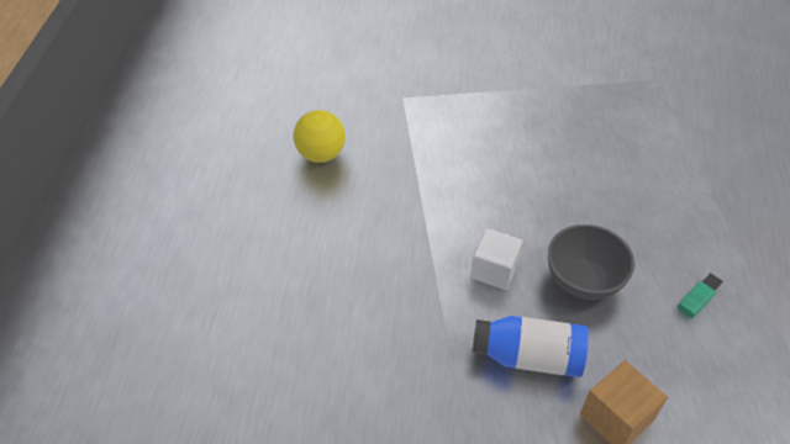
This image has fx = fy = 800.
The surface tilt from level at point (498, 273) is 90 deg.
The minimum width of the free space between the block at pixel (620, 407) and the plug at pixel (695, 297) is 11.0 cm.
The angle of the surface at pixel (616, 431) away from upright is 0 deg.
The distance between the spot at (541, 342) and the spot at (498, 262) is 9.5 cm.
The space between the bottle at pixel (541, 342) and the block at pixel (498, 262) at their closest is 4.7 cm.
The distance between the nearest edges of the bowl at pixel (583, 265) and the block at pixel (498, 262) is 2.5 cm.
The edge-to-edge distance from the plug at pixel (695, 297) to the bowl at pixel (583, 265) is 5.4 cm.
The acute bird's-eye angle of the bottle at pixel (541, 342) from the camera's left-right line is 9 deg.
